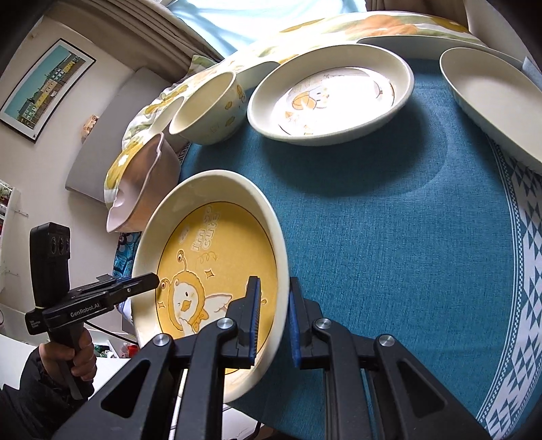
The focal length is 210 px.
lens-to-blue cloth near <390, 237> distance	4.6 in
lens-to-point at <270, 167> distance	7.4 in
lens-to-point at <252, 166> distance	7.9 in
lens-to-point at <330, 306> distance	4.8 in
